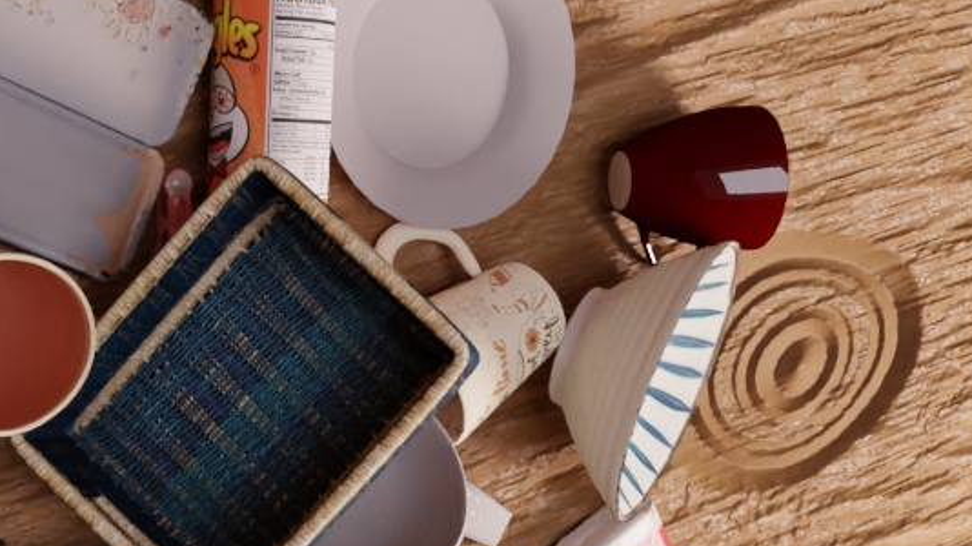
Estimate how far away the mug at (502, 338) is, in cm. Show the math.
Edges: (395, 222), (480, 426)
True span ≈ 12.6 cm
Span in pixels = √((480 − 395)² + (426 − 222)²) = 221 px
Focal length ≈ 1670 px
Depth = focal length × true span / span in pixels = 1670 × 12.6 / 221 = 95.2 cm
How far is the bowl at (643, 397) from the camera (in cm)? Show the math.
Edges: (733, 243), (615, 514)
True span ≈ 17.7 cm
Span in pixels = √((733 − 615)² + (514 − 243)²) = 296 px
Depth = focal length × true span / span in pixels = 1670 × 17.7 / 296 = 99.9 cm
